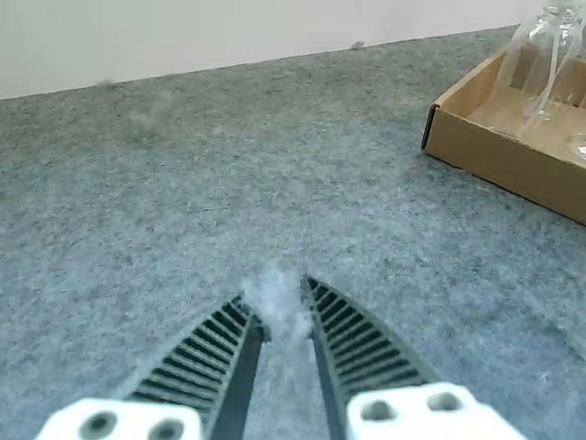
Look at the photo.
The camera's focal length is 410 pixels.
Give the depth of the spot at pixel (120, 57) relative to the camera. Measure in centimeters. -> 39.8 cm.
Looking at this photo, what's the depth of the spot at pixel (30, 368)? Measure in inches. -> 8.0 in.
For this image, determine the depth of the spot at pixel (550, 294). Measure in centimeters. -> 23.0 cm.
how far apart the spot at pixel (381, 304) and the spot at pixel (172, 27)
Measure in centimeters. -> 32.3 cm.
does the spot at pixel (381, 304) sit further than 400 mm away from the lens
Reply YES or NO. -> NO.
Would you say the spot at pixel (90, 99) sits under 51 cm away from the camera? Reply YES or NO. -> YES.
